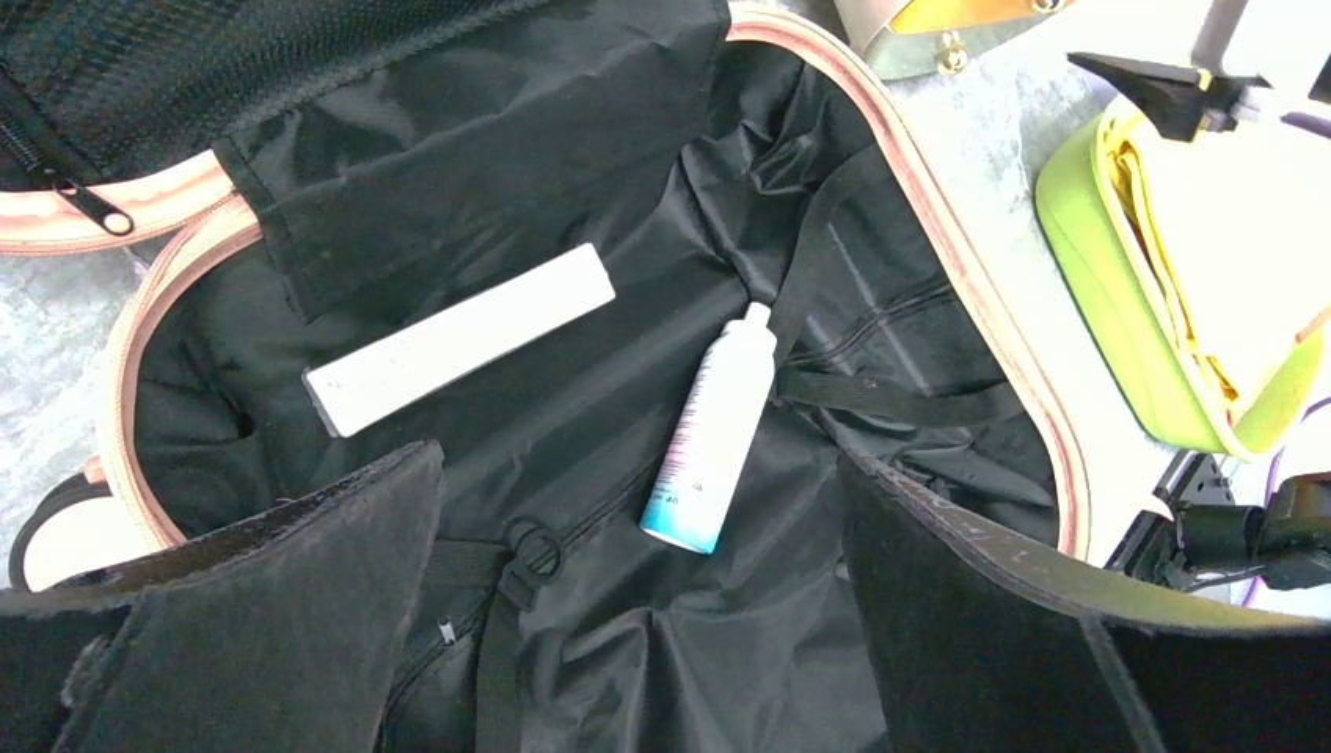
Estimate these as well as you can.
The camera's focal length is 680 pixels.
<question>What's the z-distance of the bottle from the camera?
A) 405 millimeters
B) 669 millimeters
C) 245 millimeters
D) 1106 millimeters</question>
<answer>A</answer>
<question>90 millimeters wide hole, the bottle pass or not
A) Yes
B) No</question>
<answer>A</answer>
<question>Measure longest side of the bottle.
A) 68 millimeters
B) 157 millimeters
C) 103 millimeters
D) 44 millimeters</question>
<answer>B</answer>
